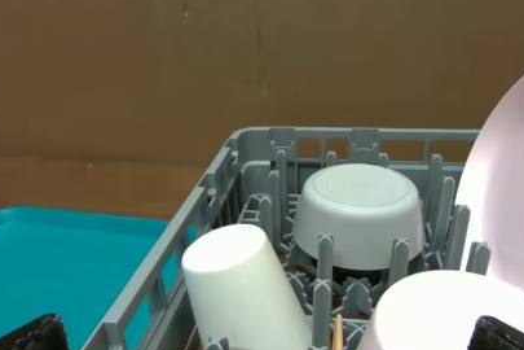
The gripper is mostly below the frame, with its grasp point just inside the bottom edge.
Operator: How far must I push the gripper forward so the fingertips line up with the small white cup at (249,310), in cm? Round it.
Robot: 12 centimeters.
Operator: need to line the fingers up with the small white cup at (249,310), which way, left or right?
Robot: Left.
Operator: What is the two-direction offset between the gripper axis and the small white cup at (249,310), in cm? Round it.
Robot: 1 centimeter to the left; 10 centimeters down.
